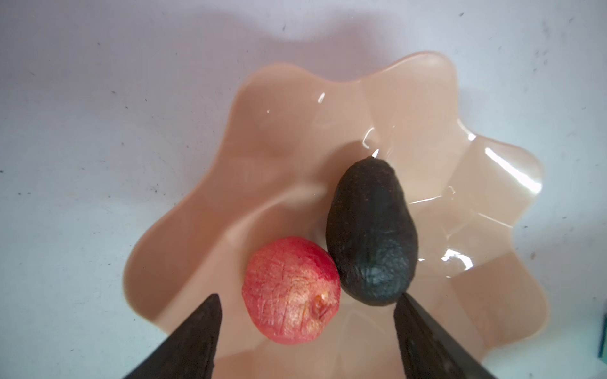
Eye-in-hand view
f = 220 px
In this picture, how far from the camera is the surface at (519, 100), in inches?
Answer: 8.5 inches.
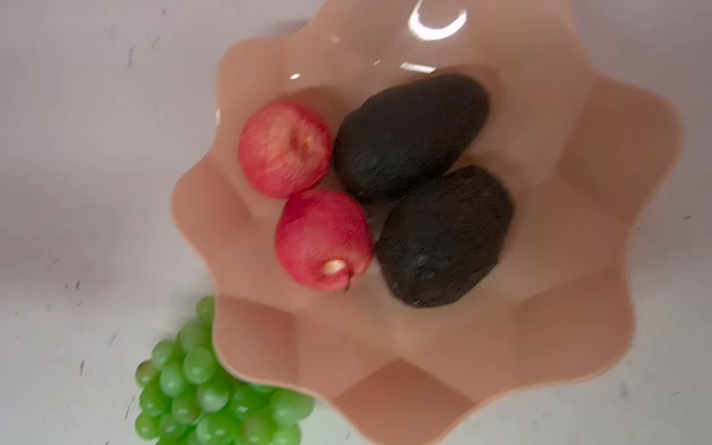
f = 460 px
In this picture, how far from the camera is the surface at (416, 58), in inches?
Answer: 12.0 inches.
